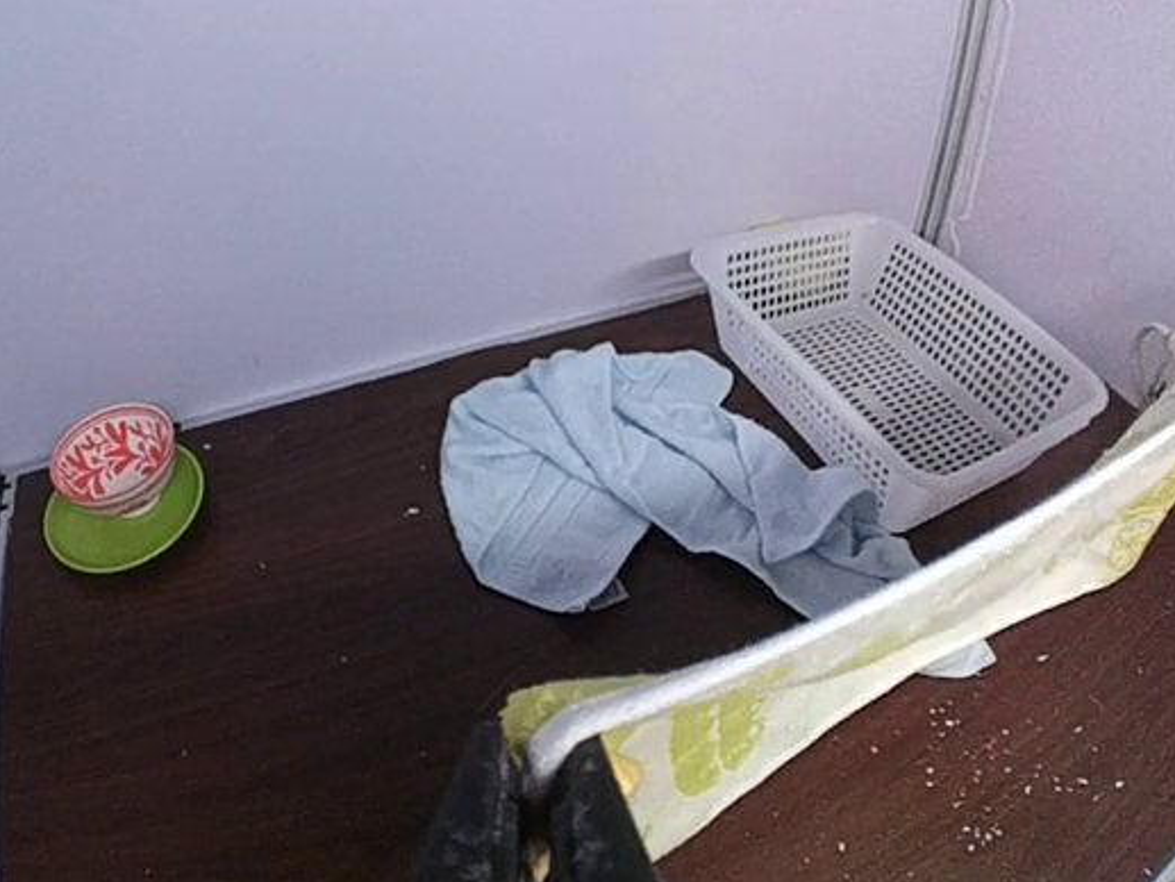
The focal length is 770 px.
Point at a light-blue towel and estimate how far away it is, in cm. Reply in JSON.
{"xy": [580, 453], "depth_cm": 61.9}
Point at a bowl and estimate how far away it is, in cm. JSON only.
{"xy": [94, 464], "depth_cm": 58.9}
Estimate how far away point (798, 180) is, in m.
0.84
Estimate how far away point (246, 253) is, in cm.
64.1
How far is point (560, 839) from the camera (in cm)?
6.9
